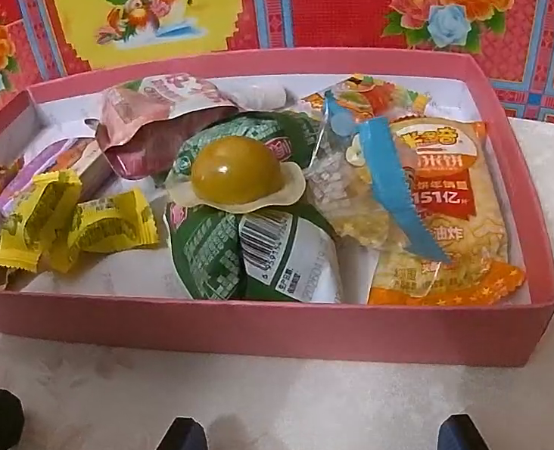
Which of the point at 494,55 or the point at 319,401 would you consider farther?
the point at 494,55

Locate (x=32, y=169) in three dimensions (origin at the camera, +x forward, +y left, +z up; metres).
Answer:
(0.214, 0.125, 0.033)

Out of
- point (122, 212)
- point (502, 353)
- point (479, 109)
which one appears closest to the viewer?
point (502, 353)

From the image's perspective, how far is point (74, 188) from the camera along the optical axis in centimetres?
17.8

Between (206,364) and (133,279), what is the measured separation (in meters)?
0.052

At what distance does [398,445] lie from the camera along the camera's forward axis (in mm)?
113

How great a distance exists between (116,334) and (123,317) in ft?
0.047

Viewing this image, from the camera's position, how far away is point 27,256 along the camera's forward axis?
16.1 cm

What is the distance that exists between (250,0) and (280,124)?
0.358 feet

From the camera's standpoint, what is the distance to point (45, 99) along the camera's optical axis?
0.924ft

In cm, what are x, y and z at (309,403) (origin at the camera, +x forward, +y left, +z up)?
(12.7, -0.9, -5.1)

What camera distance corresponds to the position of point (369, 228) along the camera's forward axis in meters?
0.140

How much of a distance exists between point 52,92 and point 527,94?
0.294m

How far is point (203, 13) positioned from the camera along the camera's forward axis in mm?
240

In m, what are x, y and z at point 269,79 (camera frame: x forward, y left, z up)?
(0.256, 0.006, 0.083)

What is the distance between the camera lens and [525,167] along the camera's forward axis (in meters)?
0.146

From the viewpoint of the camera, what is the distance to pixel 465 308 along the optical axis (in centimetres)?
10.8

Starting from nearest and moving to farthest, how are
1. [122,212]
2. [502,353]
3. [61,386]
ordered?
[502,353]
[61,386]
[122,212]

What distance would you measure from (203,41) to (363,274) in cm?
17.3

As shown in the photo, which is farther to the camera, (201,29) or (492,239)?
(201,29)

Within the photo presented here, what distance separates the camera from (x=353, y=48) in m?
0.238

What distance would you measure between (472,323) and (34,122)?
298 mm

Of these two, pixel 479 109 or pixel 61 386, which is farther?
pixel 479 109
